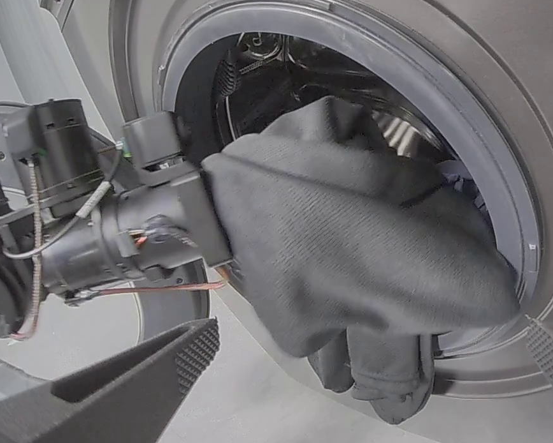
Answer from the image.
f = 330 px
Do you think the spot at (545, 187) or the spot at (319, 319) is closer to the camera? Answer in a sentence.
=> That's the spot at (545, 187).
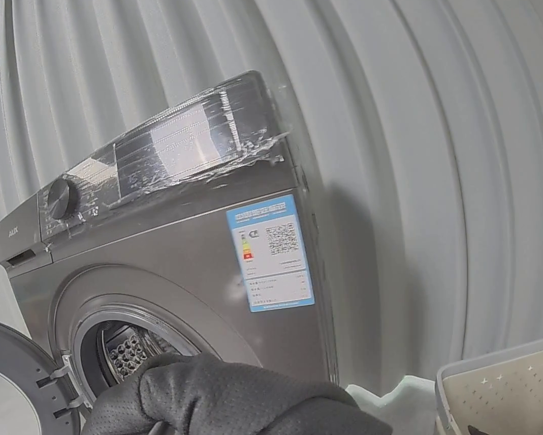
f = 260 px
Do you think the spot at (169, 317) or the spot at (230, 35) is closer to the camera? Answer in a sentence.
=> That's the spot at (169, 317).
